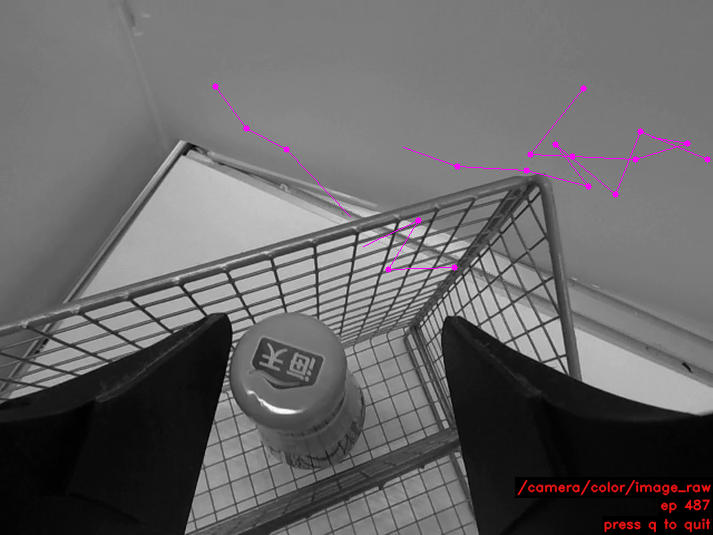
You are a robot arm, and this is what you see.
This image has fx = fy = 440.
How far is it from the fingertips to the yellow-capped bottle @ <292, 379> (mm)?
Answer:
33
